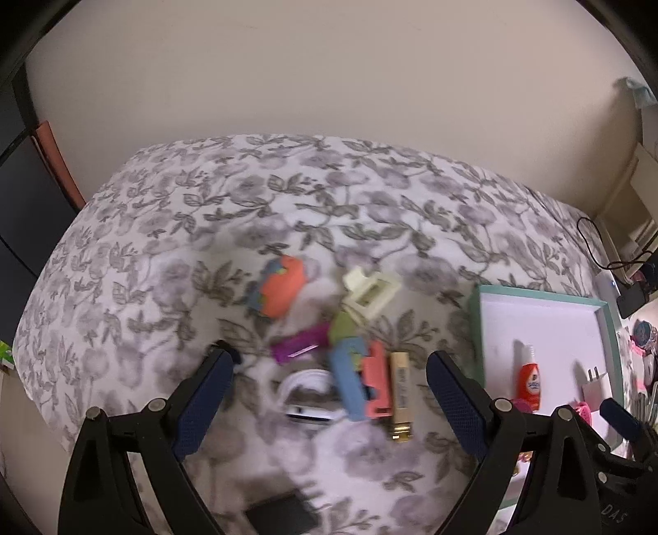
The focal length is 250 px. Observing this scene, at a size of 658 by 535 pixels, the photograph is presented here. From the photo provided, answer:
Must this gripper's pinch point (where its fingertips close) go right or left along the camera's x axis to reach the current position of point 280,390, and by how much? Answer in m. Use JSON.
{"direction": "left", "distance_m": 0.040}

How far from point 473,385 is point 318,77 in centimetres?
52.5

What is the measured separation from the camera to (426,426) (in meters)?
0.193

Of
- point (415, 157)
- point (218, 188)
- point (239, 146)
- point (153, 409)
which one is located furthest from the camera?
point (239, 146)

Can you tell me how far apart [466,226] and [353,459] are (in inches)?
12.72

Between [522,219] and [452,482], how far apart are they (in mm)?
407

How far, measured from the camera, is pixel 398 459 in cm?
17.9

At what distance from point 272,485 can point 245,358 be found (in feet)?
0.419

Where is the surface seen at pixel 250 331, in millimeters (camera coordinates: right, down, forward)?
(-79, 50, 247)

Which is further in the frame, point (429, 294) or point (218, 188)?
point (218, 188)

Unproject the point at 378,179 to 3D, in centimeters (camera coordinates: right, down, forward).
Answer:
(8.1, -16.3, 37.1)

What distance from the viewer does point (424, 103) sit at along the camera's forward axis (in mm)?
362

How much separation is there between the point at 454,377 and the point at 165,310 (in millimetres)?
301

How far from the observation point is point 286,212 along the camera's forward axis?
13.12 inches

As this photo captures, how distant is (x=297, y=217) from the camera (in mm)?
321

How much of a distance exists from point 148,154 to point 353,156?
564 mm

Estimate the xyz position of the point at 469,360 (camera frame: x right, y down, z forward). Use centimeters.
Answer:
(14.7, 8.0, 22.4)

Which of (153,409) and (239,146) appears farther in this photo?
(239,146)

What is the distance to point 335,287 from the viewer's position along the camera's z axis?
27.2cm

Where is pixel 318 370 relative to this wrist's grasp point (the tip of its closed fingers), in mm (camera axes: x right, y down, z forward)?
(-8, 41, 80)

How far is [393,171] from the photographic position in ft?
1.258

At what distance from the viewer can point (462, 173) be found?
0.390m

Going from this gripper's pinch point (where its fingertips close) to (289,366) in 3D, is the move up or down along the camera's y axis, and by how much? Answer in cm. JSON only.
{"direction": "down", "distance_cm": 4.4}

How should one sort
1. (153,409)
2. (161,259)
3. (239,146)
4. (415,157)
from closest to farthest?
(153,409), (161,259), (415,157), (239,146)

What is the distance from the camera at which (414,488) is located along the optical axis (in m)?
0.162

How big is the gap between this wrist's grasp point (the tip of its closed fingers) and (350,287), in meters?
0.121

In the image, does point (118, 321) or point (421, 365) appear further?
point (118, 321)
